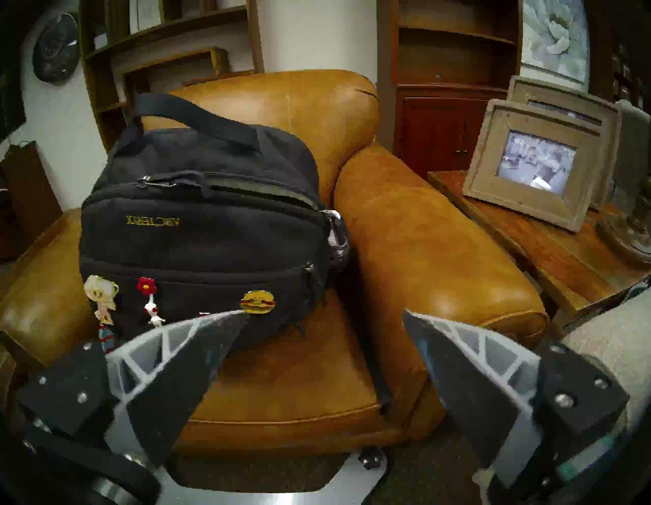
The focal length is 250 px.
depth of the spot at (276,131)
Roughly 0.226 m from the viewpoint.
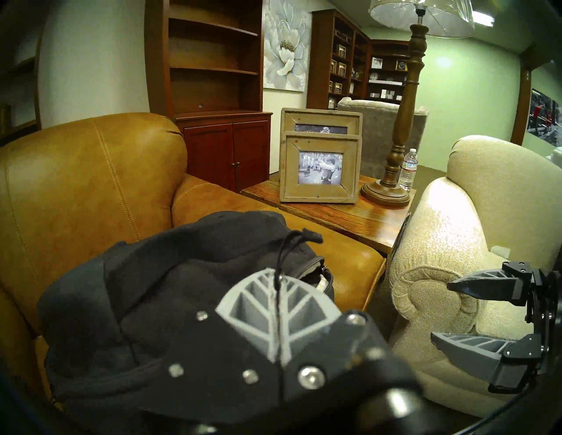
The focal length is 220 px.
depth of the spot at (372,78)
Roughly 3.571 m from the viewpoint.
